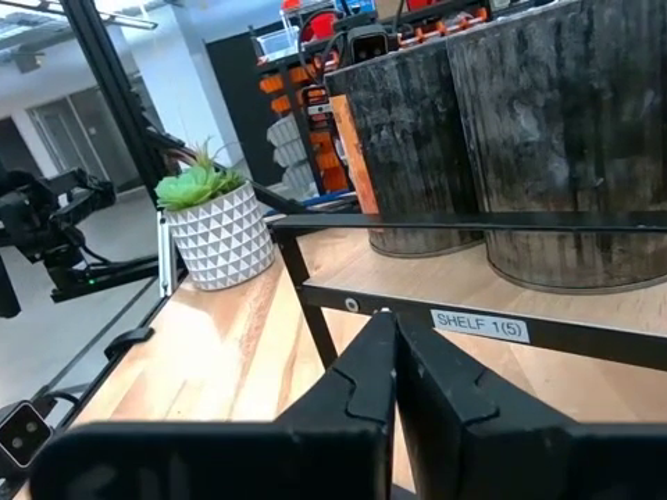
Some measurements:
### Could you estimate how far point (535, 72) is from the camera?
12.4 cm

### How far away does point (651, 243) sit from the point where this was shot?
13.6 cm

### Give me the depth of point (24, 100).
489.7 cm

